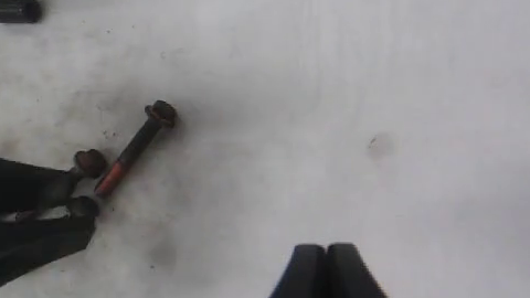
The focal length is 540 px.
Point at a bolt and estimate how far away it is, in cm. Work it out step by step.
Pixel: (161, 113)
Edge pixels: (99, 182), (170, 105)
Span in the image = √((170 − 99)² + (182 − 105)²) = 105 px
Physical span ≈ 6.9 cm
Depth = focal length × physical span ÷ span in the image = 540 × 6.9 ÷ 105 = 35.5 cm
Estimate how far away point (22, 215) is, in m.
0.289
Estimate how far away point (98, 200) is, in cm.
35.6
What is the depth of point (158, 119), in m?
0.336
